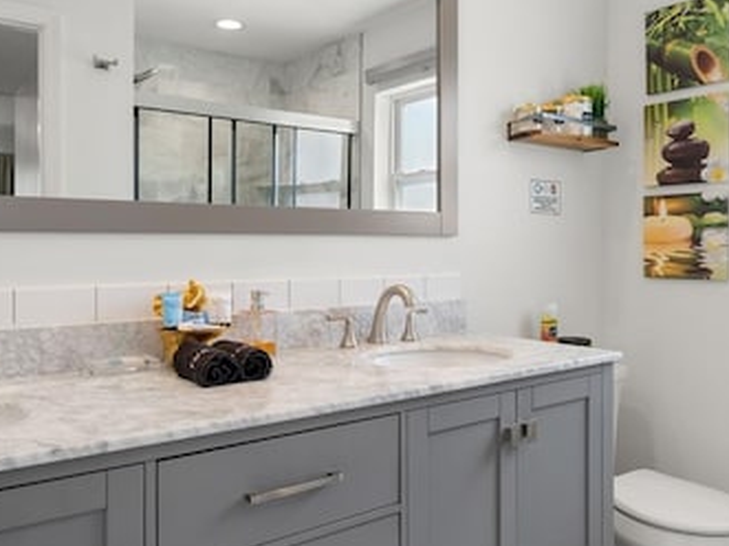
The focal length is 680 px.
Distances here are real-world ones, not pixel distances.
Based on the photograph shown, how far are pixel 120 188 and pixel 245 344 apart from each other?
477mm

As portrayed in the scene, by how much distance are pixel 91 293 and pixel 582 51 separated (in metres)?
1.99

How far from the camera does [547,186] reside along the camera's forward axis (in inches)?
97.1

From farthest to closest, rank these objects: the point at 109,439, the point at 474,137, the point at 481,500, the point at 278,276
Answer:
the point at 474,137, the point at 278,276, the point at 481,500, the point at 109,439

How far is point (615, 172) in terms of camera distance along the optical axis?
259 centimetres

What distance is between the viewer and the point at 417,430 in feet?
4.58

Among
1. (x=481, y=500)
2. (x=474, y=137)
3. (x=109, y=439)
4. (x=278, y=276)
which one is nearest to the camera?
(x=109, y=439)

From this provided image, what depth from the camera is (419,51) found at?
2.09 m

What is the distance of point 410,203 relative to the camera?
2.09 meters

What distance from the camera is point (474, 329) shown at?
228cm

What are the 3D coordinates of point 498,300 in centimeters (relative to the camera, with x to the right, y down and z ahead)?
(47, 9, 235)

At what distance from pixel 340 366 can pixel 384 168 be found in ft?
2.23

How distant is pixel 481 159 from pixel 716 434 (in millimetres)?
1262

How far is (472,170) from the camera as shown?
7.37 feet

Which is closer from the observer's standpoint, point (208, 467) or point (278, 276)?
point (208, 467)

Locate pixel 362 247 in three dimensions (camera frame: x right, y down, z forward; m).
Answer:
(0.00, -0.08, 2.02)

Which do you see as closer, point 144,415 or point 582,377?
point 144,415

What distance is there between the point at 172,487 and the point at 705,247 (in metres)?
1.99

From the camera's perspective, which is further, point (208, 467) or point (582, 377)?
point (582, 377)

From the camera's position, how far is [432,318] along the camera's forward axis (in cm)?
214

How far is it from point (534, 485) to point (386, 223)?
84 centimetres

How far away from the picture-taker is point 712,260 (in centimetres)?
231

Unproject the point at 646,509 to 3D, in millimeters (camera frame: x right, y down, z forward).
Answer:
(815, 678, 1959)
